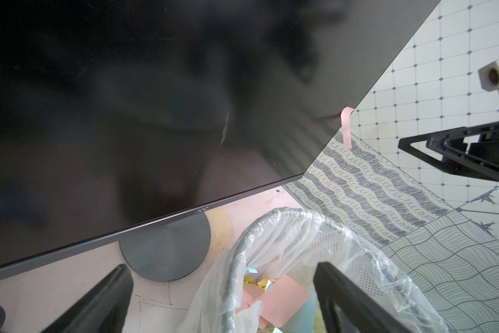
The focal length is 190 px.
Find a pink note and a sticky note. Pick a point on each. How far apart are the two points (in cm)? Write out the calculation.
Pink note: pixel (345, 114), depth: about 36.8 cm
Sticky note: pixel (286, 295), depth: about 28.3 cm
Gap across the image: about 30.3 cm
Depth gap = 36.8 - 28.3 = 8.5 cm
Straight-line distance = sqrt(gap across the image^2 + depth gap^2) = sqrt(30.3^2 + 8.5^2) = 31.5 cm
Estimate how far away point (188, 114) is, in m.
0.166
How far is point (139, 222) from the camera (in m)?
0.229
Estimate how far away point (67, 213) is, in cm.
16.2
